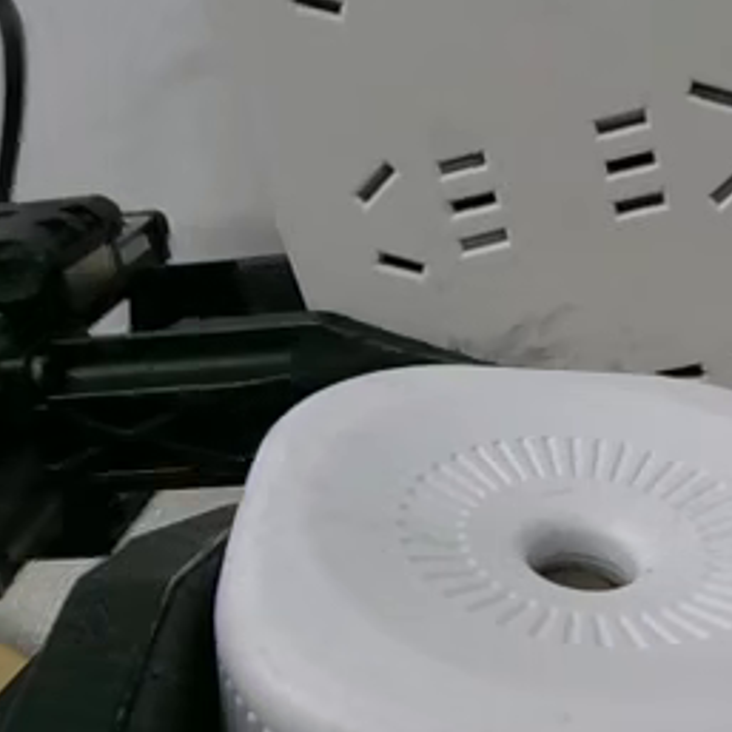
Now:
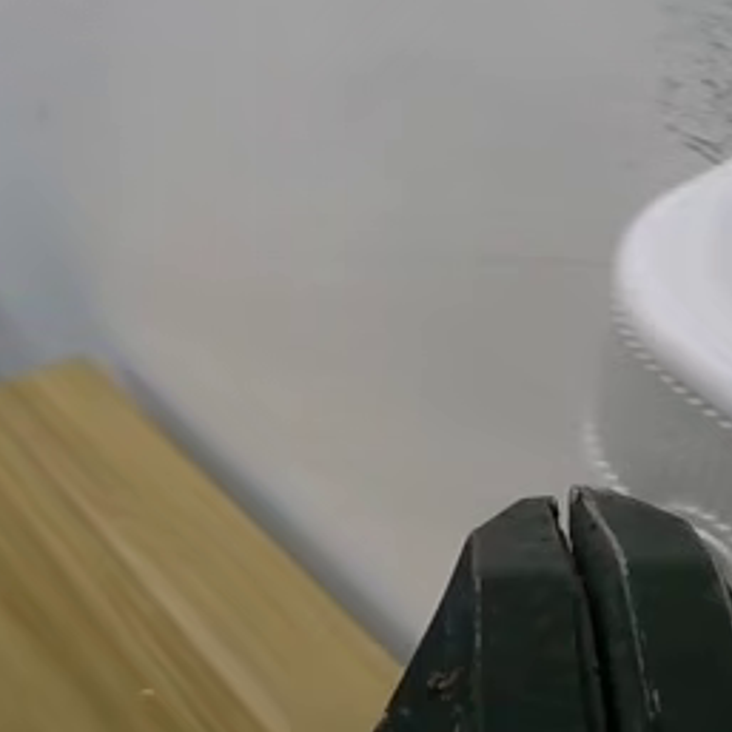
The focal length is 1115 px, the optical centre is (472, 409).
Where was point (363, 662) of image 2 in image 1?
out of view
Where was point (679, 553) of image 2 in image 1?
on the gripper
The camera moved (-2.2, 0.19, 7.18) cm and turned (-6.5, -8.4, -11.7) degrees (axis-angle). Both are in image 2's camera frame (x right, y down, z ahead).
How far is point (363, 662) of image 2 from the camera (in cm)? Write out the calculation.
Match in image 1: out of view, so can't triangulate
Depth ≈ 39.5 cm
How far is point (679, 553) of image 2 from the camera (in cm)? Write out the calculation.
Match in image 1: it moves with the camera, so can't triangulate
Depth ≈ 8.0 cm
